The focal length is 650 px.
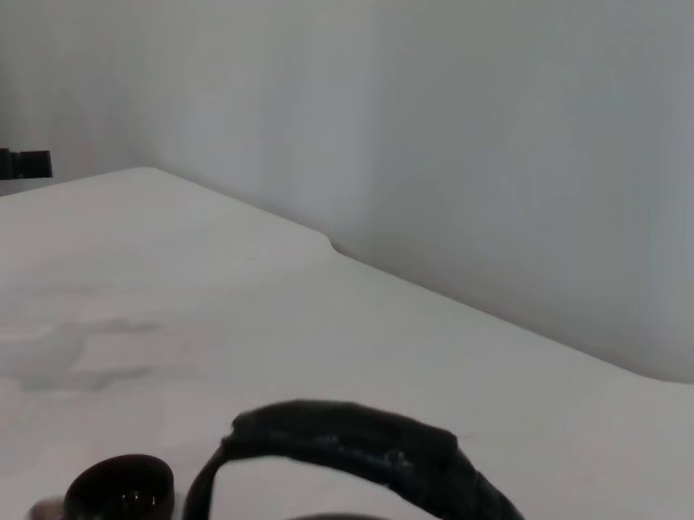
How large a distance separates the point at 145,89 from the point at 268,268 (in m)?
0.442

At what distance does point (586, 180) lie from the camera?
1.603 ft

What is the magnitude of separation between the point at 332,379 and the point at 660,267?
0.804 feet

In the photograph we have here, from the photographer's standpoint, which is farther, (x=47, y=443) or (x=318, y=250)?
(x=318, y=250)

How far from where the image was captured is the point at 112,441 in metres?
0.402

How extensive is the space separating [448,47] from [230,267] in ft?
0.944

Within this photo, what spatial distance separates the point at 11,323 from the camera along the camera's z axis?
543 millimetres

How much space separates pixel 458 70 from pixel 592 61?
11.7 cm

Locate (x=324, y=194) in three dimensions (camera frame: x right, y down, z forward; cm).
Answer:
(-3.3, -7.4, 71.9)

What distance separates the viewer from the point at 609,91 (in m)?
0.453

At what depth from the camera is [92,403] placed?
439 millimetres

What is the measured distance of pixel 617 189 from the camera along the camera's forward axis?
473mm

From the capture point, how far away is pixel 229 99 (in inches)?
31.25

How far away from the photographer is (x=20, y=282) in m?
0.615

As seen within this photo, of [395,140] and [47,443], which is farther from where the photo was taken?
[395,140]

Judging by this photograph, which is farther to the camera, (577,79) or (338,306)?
(338,306)

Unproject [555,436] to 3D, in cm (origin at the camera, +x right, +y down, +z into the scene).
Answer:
(12.3, 10.7, 40.5)

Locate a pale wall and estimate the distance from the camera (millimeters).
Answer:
[488, 130], 538 millimeters
